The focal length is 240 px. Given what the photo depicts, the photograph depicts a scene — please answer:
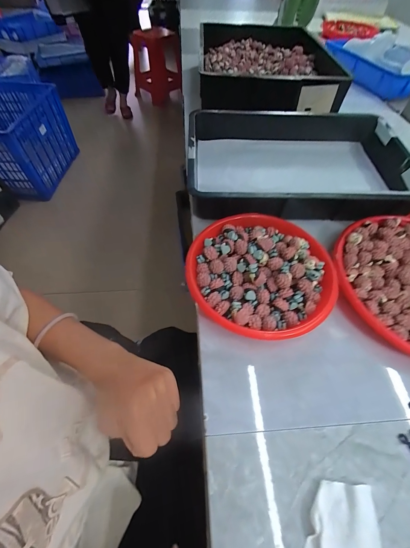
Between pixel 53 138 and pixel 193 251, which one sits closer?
pixel 193 251

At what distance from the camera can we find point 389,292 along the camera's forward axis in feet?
1.062

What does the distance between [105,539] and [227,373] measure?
0.244m

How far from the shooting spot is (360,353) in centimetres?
29.3

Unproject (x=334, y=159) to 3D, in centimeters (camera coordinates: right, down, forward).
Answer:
(26.6, -23.4, 50.2)

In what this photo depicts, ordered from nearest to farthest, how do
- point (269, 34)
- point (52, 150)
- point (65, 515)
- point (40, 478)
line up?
point (40, 478), point (65, 515), point (269, 34), point (52, 150)

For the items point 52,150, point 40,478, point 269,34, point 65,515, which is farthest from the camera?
point 52,150

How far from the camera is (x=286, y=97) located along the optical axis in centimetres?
55.0

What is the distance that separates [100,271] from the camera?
79.61 inches

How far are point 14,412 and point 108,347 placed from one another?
0.363ft

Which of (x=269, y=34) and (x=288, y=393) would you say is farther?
(x=269, y=34)

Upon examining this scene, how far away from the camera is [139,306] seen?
1215 millimetres

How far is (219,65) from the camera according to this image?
651 millimetres

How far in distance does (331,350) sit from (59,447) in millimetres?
305

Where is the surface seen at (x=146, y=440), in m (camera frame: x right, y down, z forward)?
(-0.053, 0.150, 0.220)

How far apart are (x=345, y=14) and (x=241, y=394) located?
7.340 feet

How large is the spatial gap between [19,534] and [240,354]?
0.238m

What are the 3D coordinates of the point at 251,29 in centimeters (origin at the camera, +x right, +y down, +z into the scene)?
(15.6, -81.4, 81.4)

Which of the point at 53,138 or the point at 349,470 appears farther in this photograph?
the point at 53,138

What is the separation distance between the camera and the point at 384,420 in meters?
0.257

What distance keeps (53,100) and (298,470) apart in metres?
2.198

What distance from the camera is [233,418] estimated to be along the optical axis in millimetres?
255

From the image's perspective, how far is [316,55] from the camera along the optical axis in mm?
663
